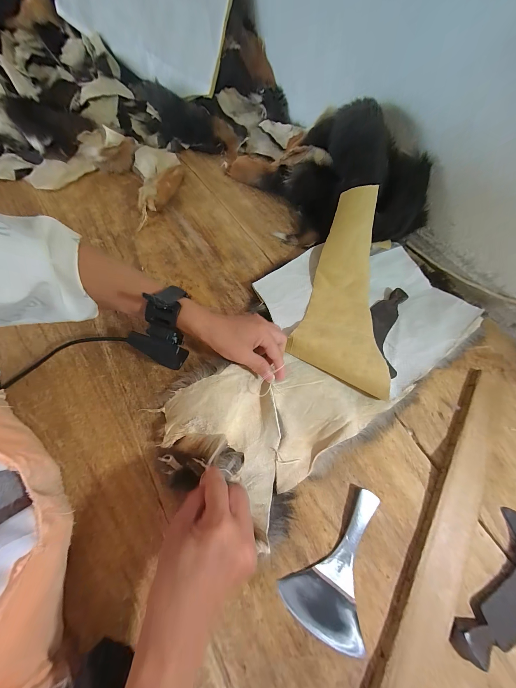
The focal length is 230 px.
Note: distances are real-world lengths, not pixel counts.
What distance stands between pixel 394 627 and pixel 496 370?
0.367 meters

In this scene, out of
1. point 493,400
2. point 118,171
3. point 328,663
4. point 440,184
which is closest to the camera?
point 328,663

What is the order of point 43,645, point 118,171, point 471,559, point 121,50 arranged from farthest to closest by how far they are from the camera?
point 121,50
point 118,171
point 471,559
point 43,645

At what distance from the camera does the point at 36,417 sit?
28.3 centimetres

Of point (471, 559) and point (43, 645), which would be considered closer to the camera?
point (43, 645)

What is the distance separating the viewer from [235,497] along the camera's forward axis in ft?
0.667

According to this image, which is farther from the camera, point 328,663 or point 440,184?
point 440,184

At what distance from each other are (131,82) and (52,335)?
0.605 m

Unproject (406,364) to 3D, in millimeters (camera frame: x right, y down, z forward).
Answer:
(223, 30, 344)

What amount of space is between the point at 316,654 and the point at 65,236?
0.488m

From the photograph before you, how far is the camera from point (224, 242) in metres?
0.437

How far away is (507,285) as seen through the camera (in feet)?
1.202

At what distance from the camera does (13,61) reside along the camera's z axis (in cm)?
46.6

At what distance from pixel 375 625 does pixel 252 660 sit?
125 millimetres

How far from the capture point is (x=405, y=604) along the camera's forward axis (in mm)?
231

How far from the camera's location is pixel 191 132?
0.565 meters

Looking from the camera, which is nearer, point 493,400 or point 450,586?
point 450,586

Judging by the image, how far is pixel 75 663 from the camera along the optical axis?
0.201 m

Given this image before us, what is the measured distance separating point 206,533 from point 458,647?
28.3cm

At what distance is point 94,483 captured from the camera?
0.866 ft

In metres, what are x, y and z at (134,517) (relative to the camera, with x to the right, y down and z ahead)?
(-0.136, 0.192, 0.253)

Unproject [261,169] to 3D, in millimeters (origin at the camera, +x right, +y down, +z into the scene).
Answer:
(7, -378, 498)
